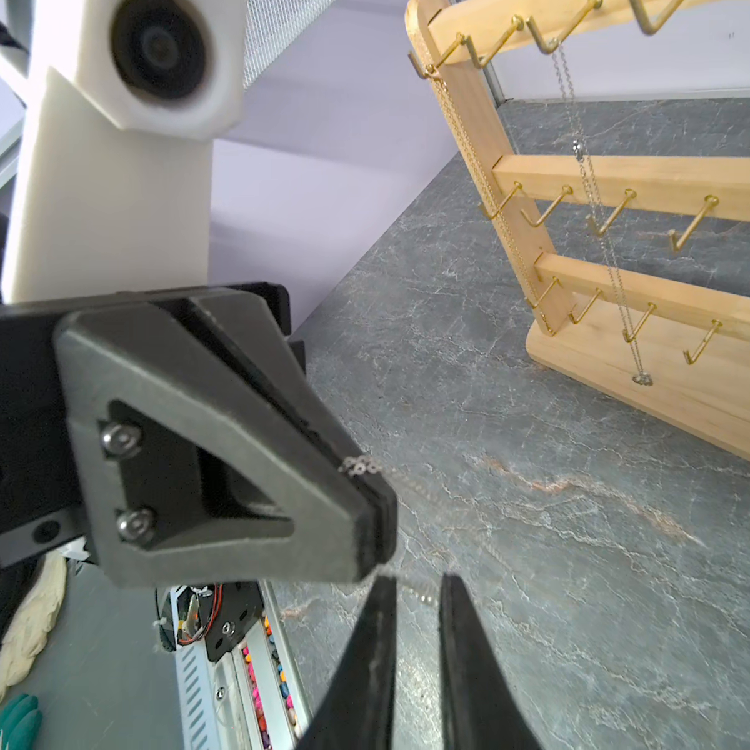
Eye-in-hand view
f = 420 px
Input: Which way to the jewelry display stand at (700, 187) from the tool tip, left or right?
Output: Going by the photo, right.
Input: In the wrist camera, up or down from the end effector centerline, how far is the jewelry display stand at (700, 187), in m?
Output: Approximately 0.069 metres up.
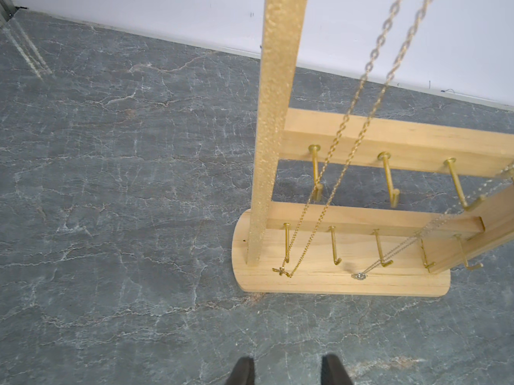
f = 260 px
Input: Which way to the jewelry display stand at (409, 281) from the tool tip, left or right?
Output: Going by the photo, right.
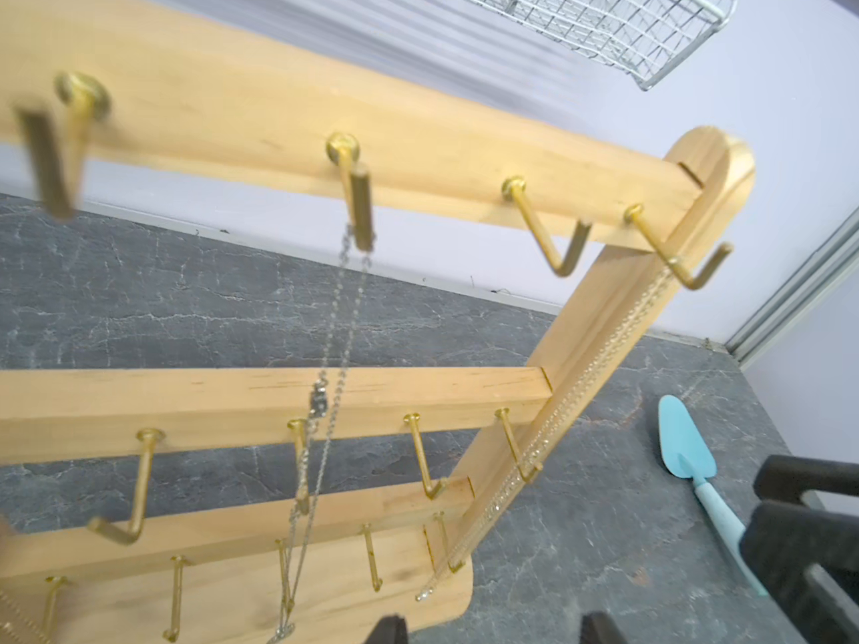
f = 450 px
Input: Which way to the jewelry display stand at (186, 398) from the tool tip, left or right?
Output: Going by the photo, left.
